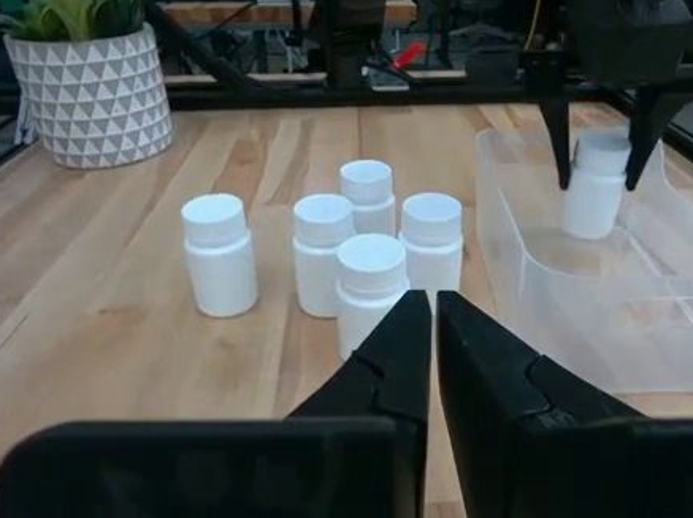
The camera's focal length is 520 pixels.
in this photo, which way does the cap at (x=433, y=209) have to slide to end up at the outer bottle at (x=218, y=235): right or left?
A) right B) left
B
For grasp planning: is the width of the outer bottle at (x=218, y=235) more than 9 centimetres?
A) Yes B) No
B
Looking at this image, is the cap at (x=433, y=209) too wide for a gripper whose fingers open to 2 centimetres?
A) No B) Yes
B
